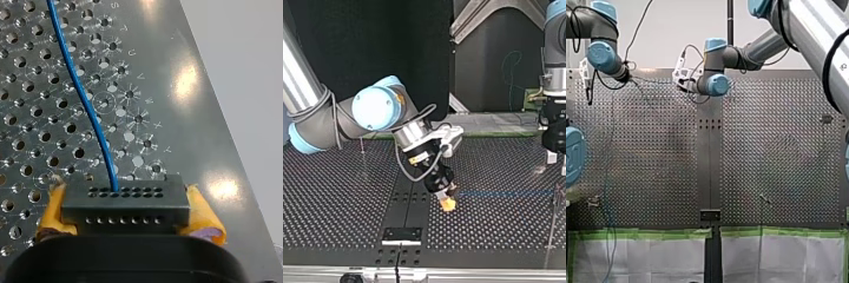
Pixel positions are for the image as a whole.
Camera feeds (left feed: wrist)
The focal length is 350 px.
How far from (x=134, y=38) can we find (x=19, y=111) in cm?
10.4

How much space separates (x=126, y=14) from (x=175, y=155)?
115 millimetres

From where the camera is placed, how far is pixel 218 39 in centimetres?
29.0

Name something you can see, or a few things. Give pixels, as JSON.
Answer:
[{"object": "black connector", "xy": [125, 207]}]

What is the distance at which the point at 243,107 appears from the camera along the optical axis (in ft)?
0.933

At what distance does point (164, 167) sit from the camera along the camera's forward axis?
0.263 metres

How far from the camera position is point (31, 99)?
263 mm

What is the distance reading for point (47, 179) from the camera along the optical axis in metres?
0.255

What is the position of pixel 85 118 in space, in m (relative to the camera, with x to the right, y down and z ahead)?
(-0.042, -0.017, 0.263)

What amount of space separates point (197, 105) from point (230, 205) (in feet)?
0.256

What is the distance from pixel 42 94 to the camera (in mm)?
266

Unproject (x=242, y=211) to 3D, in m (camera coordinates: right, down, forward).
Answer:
(0.073, 0.051, 0.263)

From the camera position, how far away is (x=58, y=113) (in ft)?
0.861

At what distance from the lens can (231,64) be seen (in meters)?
0.288

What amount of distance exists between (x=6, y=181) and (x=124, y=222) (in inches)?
6.78
